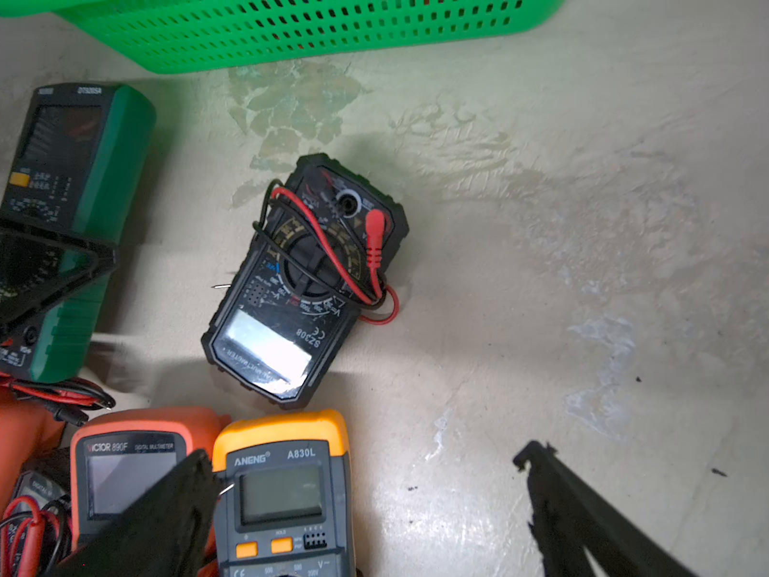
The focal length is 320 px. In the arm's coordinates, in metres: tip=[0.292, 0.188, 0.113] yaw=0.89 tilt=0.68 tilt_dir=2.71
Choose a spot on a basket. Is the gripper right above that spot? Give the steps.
Basket: at (174, 37)
Going straight down, the gripper lands at: (403, 412)
Error right in the image ≈ -0.138 m
Error up in the image ≈ 0.214 m
Image right, in the arm's axes = (cos(yaw), sin(yaw)) = (cos(0.89), sin(0.89)) = (0.629, 0.777)
Image up, in the arm's axes = (-sin(yaw), cos(yaw)) = (-0.777, 0.629)
Move = error right × image right + error up × image up = -0.138 × (0.629, 0.777) + 0.214 × (-0.777, 0.629) = (-0.253, 0.027) m
Goal = tip + move = (0.292, 0.188) + (-0.253, 0.027) = (0.039, 0.215) m
Length of the move = √((-0.253)² + 0.027²) = 0.254 m
Lined up (within 0.02 m)? 0.254 ≥ 0.02, so no
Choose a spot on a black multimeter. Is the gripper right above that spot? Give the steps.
Black multimeter: at (283, 321)
Going straight down, the gripper lands at: (403, 412)
Error right in the image ≈ -0.059 m
Error up in the image ≈ 0.046 m
Image right, in the arm's axes = (cos(yaw), sin(yaw)) = (cos(0.89), sin(0.89)) = (0.629, 0.777)
Image up, in the arm's axes = (-sin(yaw), cos(yaw)) = (-0.777, 0.629)
Move = error right × image right + error up × image up = -0.059 × (0.629, 0.777) + 0.046 × (-0.777, 0.629) = (-0.073, -0.017) m
Goal = tip + move = (0.292, 0.188) + (-0.073, -0.017) = (0.219, 0.171) m
Length of the move = √((-0.073)² + (-0.017)²) = 0.075 m
Lined up (within 0.02 m)? 0.075 ≥ 0.02, so no
